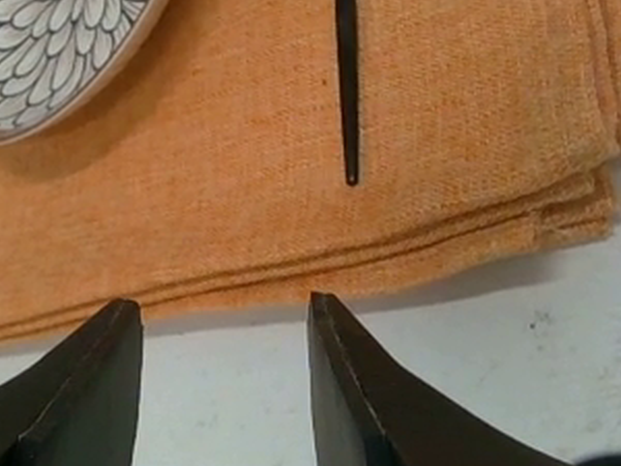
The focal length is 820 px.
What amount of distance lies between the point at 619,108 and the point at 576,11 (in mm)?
31

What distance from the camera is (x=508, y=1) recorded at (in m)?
0.260

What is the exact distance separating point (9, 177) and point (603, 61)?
0.995ft

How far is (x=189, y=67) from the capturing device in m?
0.353

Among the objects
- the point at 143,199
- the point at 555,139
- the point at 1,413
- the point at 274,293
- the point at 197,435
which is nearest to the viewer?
the point at 1,413

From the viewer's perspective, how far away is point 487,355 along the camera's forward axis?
0.852 feet

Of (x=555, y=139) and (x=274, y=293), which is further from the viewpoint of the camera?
(x=274, y=293)

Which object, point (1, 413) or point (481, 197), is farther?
point (481, 197)

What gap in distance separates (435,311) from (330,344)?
0.523 feet

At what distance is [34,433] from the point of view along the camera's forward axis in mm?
85

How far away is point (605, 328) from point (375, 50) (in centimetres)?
12.2

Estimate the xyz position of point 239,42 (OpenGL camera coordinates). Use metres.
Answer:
(-0.030, 0.079, -0.338)

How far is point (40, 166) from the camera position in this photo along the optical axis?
404mm

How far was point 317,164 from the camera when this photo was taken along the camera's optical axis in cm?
29.5

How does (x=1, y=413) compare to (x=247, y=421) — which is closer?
(x=1, y=413)

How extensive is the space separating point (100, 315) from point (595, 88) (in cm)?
16.1

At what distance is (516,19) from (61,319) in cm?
22.2

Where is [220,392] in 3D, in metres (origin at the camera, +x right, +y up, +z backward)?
(-0.035, -0.061, -0.316)

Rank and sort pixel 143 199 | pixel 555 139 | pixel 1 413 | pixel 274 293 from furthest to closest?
1. pixel 143 199
2. pixel 274 293
3. pixel 555 139
4. pixel 1 413

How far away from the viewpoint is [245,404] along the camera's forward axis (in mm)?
307

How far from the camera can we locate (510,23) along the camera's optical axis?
0.843 feet

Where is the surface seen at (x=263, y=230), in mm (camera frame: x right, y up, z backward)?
(-17, 1, -295)

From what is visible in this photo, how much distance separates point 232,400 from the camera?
0.312 metres
